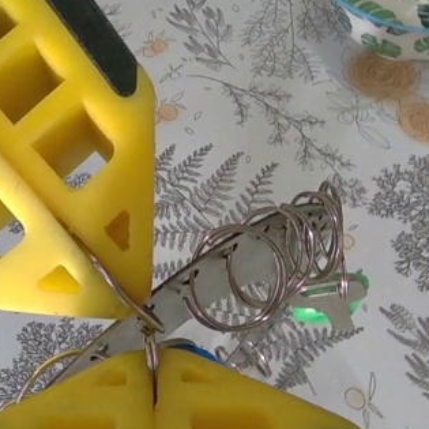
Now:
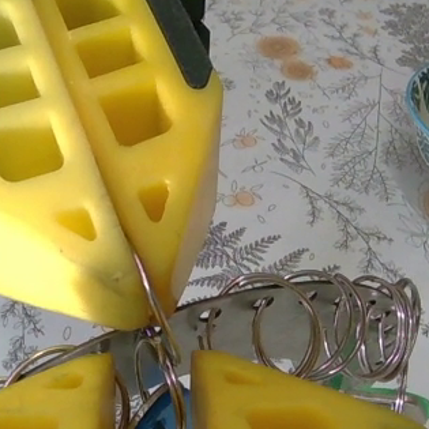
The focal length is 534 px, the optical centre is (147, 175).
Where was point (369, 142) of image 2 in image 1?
[284, 18]
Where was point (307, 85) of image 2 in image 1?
out of view
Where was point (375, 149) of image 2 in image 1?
[290, 25]
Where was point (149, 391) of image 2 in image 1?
moved
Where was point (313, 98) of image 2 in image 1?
out of view
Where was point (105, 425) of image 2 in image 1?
on the gripper
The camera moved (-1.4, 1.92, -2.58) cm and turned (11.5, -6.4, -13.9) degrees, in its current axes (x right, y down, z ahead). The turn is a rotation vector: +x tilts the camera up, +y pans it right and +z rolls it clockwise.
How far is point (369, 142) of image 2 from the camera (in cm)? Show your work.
Same point in image 1: (284, 18)
Lens distortion: small
With the camera's turn undone = (284, 18) rotated by (-11.5, 6.4, 13.9) degrees = (365, 169)
Shift in y = 169 - 142 = 27 px
Pixels from centre = 169 - 175 = -6 px
Depth = (focal length × move down - pixels from centre × move ahead) / shift = (534 × 1.92 - (-6) × (-2.58)) / 27 = (1025.28 - 15.48) / 27 = 1009.8 / 27 = 37.4 cm
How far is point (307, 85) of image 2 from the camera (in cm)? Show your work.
Same point in image 1: out of view, so can't triangulate
Depth by eye ≈ 43.2 cm
